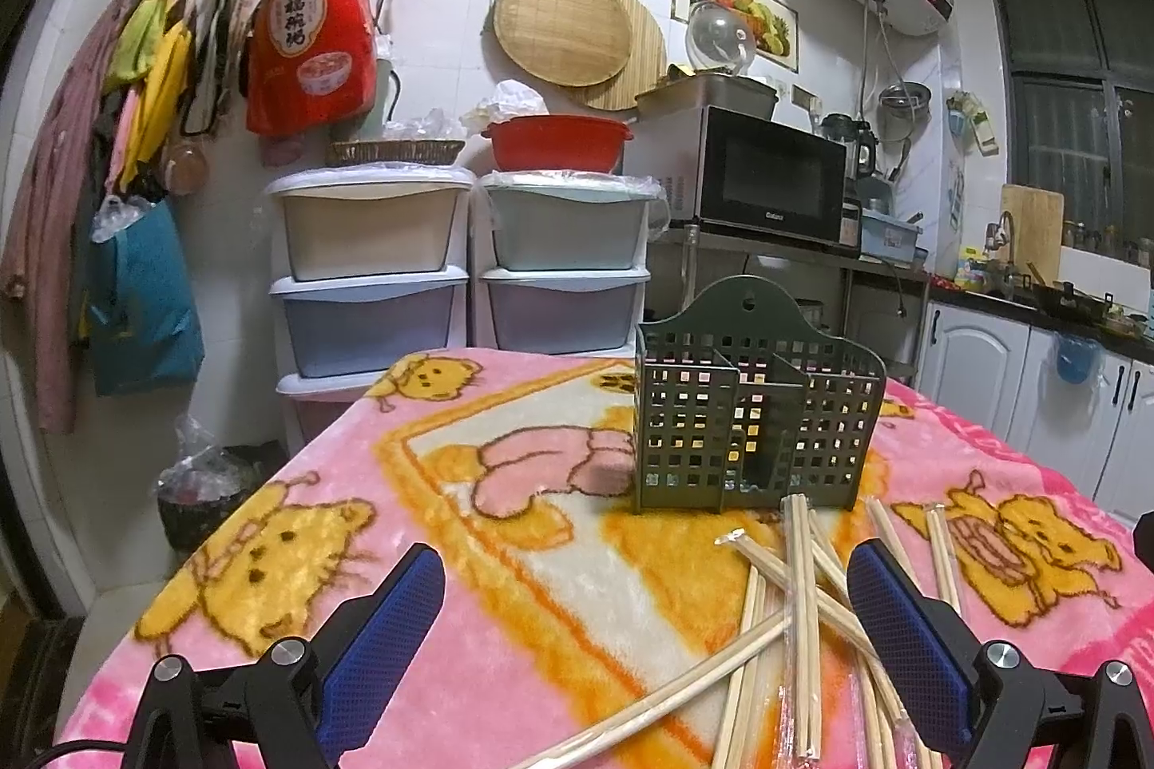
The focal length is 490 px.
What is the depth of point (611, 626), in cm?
23.1
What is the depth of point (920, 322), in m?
1.57
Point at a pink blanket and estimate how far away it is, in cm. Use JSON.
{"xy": [578, 602], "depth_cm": 24.7}
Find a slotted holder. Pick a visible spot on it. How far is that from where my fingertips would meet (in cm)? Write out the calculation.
Where the fingertips would meet: at (636, 546), depth ≈ 13.1 cm
Slotted holder: at (755, 408), depth ≈ 33.3 cm
Forward = object depth − fingertip depth = 33.3 − 13.1 = 20.2 cm
Right of the fingertips ≈ 8.2 cm
Down from the fingertips ≈ -4.1 cm
Straight-line distance = √(forward² + right² + down²) = √(20.2² + 8.2² + (-4.1)²) = 22.2 cm
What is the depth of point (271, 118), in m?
0.58
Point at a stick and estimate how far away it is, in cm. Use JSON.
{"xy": [608, 732], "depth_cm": 15.7}
